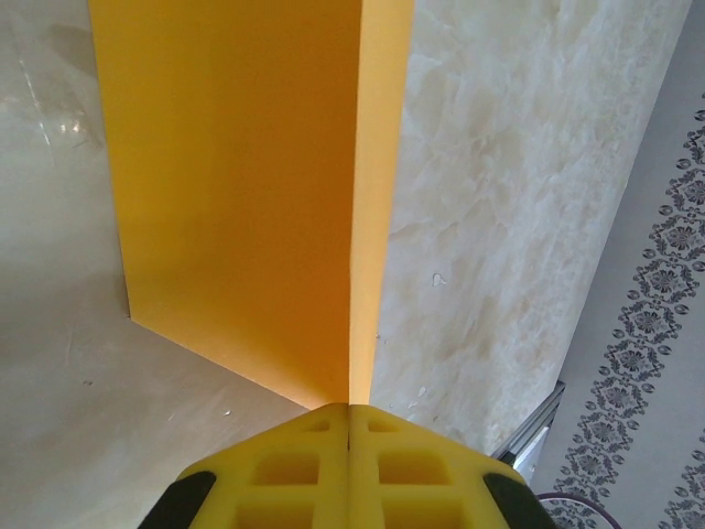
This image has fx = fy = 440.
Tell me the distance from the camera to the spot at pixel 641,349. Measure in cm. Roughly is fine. around 59 cm
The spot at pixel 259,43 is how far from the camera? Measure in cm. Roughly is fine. around 7 cm
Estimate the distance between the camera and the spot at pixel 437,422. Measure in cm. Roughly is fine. around 29 cm
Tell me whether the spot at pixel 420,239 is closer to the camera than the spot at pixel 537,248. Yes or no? yes
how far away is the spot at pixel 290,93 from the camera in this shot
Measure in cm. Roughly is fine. around 7 cm
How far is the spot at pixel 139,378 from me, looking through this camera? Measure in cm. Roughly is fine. around 11 cm
